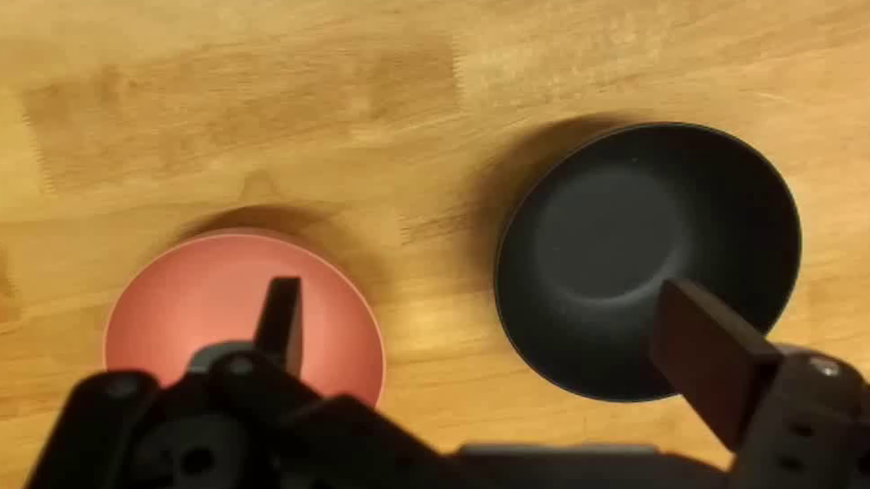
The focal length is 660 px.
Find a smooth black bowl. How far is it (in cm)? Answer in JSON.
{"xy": [631, 245], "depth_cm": 43.2}
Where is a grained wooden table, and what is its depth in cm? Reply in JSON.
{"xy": [316, 86], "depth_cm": 40.9}
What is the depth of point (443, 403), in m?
0.480
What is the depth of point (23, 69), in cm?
40.8
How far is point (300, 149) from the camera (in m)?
0.422
